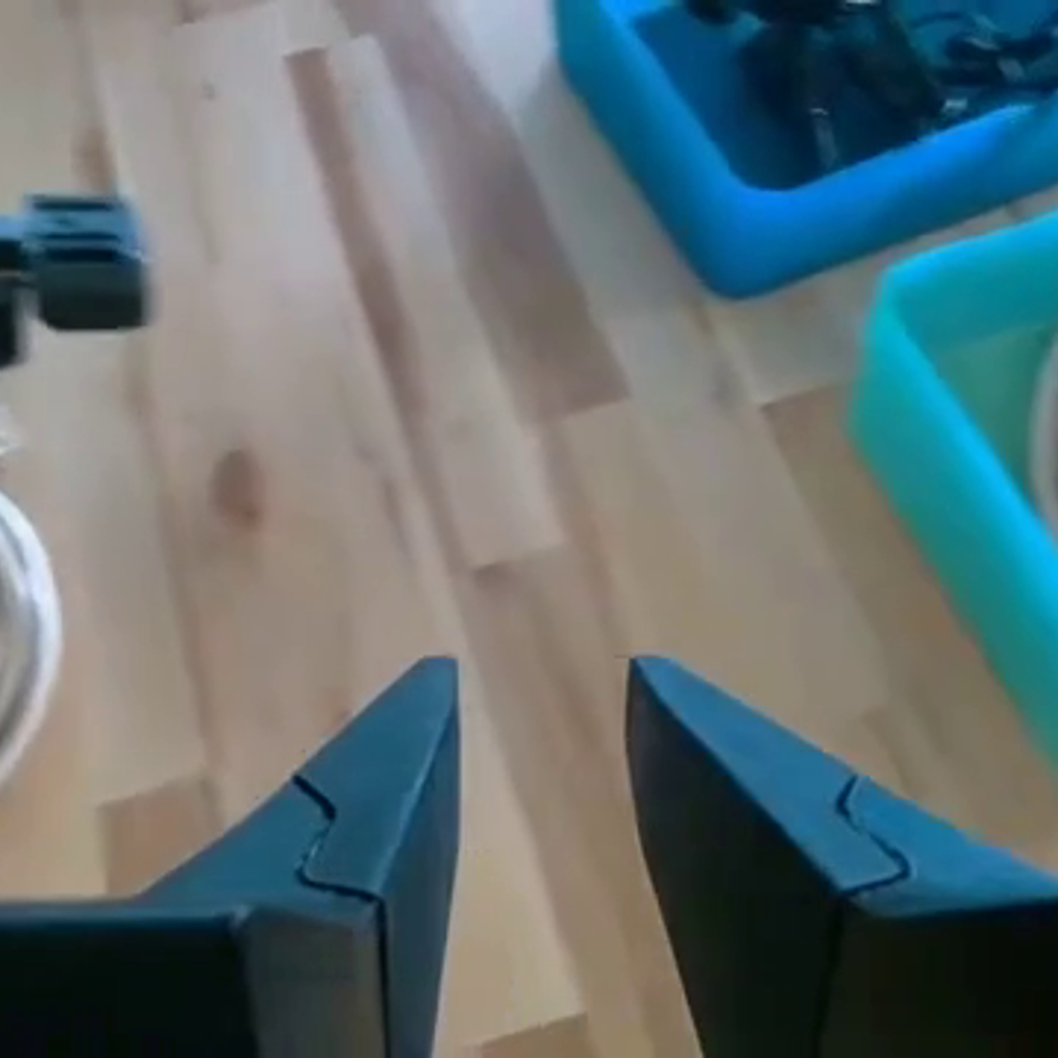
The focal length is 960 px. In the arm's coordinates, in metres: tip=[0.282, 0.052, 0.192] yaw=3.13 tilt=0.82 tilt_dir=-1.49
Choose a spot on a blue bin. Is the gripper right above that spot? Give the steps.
Blue bin: pixel (762, 233)
Going straight down, the gripper lands at: (567, 881)
Offset right in the image: about 0.080 m
Offset up in the image: about 0.213 m
Image right, in the arm's axes = (cos(yaw), sin(yaw)) = (cos(3.13), sin(3.13)) = (-1.000, 0.012)
Image up, in the arm's axes = (-sin(yaw), cos(yaw)) = (-0.012, -1.000)
Move = offset right * image right + offset up * image up = 0.080 * (-1.000, 0.012) + 0.213 * (-0.012, -1.000) = (-0.083, -0.212) m
Target = tip + move = (0.282, 0.052) + (-0.083, -0.212) = (0.199, -0.160) m
Distance to move = sqrt((-0.083)^2 + (-0.212)^2) = 0.228 m
Lined up (within 0.02 m)? 0.228 >= 0.02, so no
